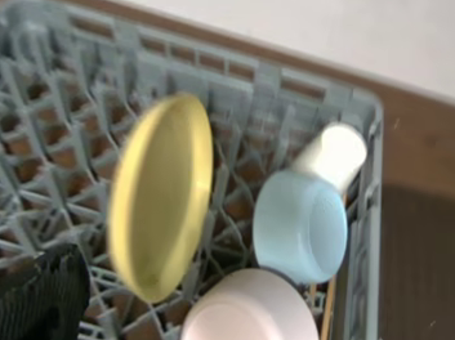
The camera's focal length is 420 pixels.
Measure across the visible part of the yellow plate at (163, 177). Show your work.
True size ~ 17.0 cm
Opposite edges: (137, 295), (182, 94)
Size in the image = sqrt((182 - 137)**2 + (295 - 94)**2) = 206 px
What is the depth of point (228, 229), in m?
0.469
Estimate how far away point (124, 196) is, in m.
0.298
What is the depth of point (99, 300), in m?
0.397
